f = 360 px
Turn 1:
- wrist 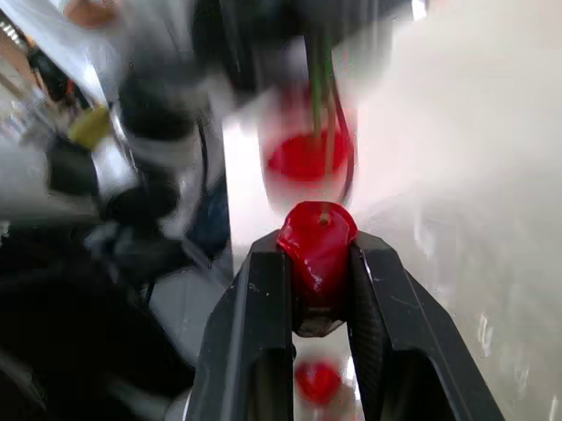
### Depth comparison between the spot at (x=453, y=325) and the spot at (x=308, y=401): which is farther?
The spot at (x=308, y=401).

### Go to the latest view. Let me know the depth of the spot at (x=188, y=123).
Around 0.279 metres.

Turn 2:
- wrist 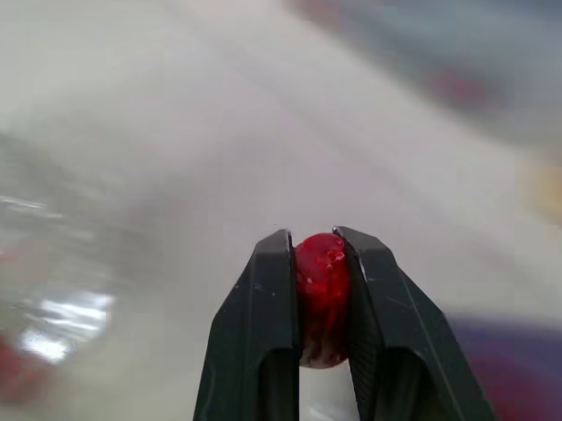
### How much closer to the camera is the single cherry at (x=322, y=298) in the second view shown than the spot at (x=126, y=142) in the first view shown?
0.203 metres.

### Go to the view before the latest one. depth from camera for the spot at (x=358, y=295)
Around 0.075 metres.

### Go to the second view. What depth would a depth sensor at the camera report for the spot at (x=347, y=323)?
Around 0.075 metres.

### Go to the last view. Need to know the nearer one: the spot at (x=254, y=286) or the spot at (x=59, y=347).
The spot at (x=254, y=286).

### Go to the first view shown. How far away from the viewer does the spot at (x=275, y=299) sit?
Around 0.063 metres.

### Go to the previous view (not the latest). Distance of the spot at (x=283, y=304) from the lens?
Around 0.062 metres.

